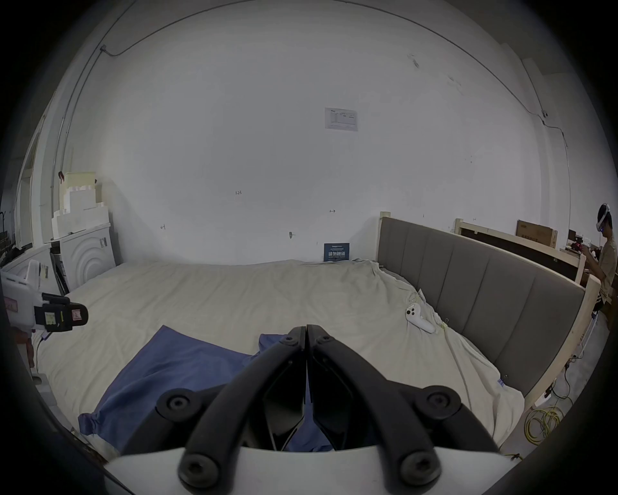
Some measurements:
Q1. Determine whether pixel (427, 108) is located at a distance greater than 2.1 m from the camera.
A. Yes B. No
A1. B

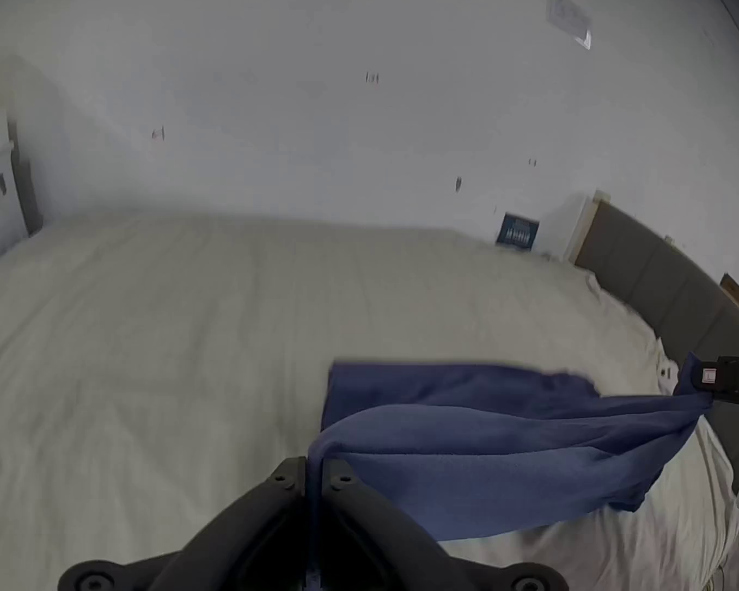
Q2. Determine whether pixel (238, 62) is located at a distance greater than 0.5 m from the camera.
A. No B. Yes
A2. B

